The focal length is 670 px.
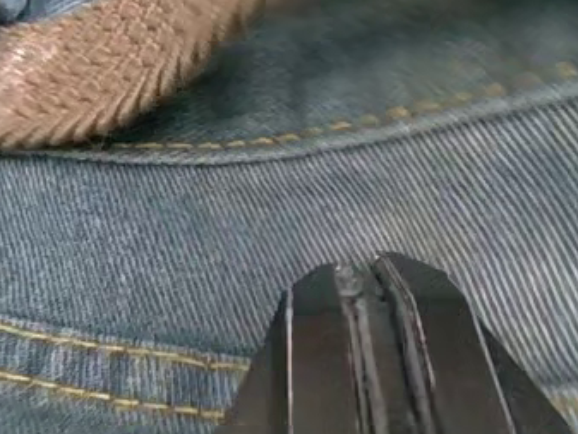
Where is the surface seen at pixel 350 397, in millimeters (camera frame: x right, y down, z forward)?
(6, 17, 64)

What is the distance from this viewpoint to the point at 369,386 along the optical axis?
66 millimetres

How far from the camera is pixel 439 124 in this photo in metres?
0.10

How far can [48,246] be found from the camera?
0.376 feet

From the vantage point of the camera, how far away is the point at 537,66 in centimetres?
9.0

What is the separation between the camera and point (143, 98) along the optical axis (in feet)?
0.36

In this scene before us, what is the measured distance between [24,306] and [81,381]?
0.02 m

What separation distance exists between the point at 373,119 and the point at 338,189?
12mm

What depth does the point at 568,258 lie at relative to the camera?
8.6 centimetres

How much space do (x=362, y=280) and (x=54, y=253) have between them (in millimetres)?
59

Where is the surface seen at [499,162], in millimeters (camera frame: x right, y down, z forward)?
(29, -8, 92)

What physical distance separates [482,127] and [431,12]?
18 millimetres

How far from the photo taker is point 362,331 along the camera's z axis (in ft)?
0.24

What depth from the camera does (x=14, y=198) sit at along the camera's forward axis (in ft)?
0.39

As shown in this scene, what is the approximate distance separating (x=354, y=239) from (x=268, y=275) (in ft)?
0.05

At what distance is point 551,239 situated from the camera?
0.09 meters

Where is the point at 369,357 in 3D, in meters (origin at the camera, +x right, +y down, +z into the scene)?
(0.008, 0.015, 0.069)
